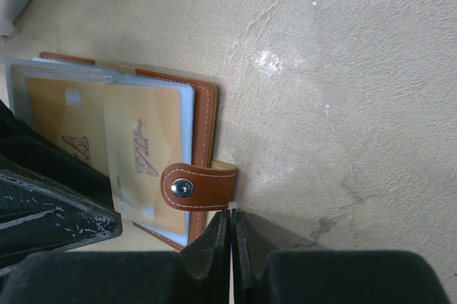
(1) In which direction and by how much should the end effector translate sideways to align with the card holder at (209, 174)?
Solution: Left 0.010 metres.
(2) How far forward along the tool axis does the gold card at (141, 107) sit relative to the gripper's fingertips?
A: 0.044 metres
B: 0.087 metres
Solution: A
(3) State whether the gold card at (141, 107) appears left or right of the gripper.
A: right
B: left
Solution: B
